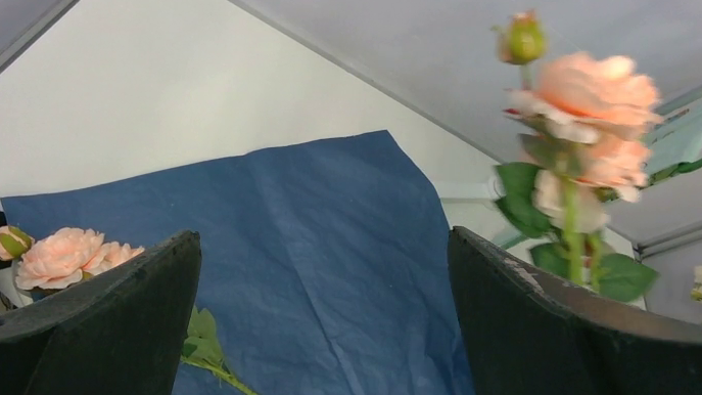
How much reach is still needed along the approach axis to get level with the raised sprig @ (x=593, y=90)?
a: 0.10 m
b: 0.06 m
a

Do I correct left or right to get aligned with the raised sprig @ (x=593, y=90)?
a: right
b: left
a

